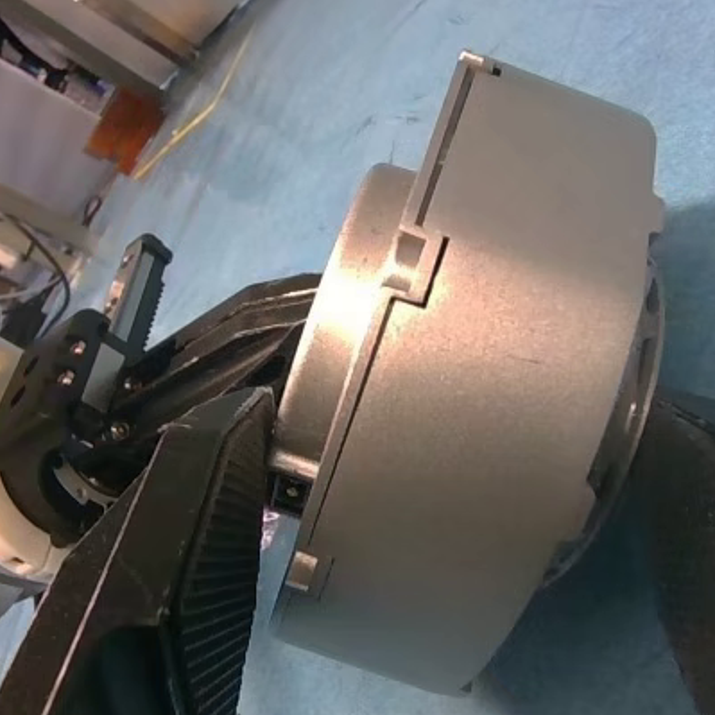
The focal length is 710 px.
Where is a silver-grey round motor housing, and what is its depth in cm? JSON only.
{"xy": [468, 393], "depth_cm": 8.4}
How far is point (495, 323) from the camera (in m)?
0.084
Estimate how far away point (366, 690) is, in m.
0.161
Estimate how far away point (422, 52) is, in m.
0.308
